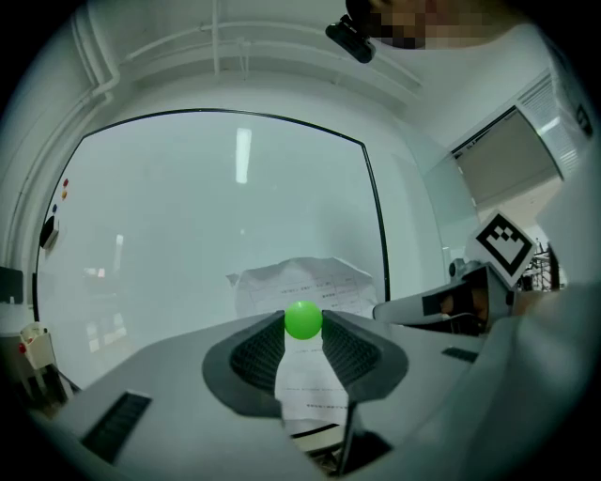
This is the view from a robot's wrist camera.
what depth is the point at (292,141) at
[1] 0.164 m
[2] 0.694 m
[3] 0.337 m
[3] 0.337 m
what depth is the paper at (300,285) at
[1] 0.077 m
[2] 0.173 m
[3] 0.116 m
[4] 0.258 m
[4] 0.258 m
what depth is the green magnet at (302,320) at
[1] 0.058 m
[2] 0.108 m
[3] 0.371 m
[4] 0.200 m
[2] 0.108 m
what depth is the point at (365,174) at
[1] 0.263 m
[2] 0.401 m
[2] 0.401 m
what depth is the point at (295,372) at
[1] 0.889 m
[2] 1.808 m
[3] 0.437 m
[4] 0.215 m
[4] 0.215 m
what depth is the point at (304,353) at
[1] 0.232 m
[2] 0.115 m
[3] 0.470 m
[1] 0.232 m
